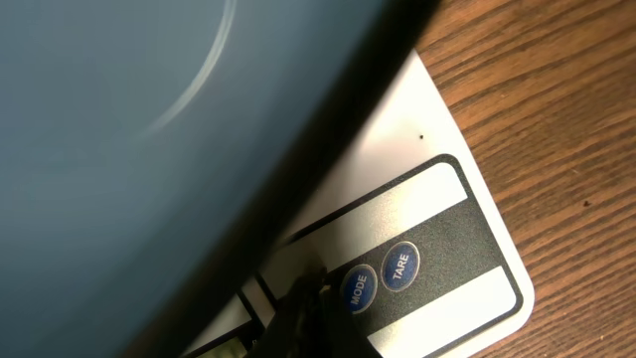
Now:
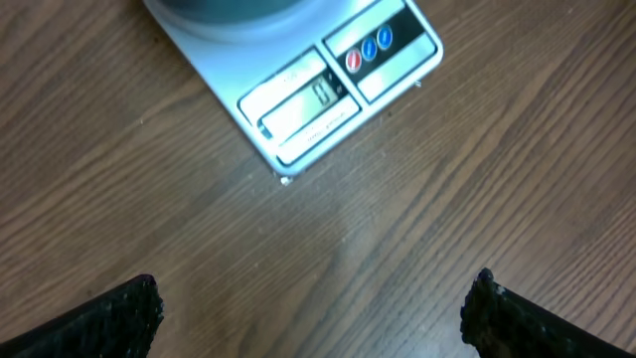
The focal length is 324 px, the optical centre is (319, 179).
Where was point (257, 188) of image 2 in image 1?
out of view
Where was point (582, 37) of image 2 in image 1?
out of view
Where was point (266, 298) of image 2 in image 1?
out of view
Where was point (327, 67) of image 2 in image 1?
[253, 320]
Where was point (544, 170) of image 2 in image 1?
out of view
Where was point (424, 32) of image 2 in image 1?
[501, 266]
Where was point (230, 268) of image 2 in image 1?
out of view
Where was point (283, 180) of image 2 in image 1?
out of view
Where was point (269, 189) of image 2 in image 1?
out of view
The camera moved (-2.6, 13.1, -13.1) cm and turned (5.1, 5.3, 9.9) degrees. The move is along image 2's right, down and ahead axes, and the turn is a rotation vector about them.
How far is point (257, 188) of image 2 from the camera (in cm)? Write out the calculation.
Same point in image 1: out of view, so can't triangulate
Depth ≈ 22.9 cm
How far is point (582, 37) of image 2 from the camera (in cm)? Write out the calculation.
Same point in image 1: out of view, so can't triangulate
Depth ≈ 25.7 cm
